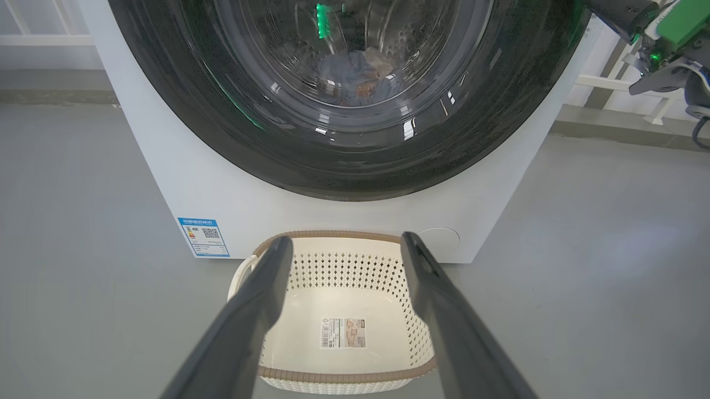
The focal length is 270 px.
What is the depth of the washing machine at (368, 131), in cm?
36.6
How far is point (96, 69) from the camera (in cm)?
100.8
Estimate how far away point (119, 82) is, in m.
0.310
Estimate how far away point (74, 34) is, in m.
0.888
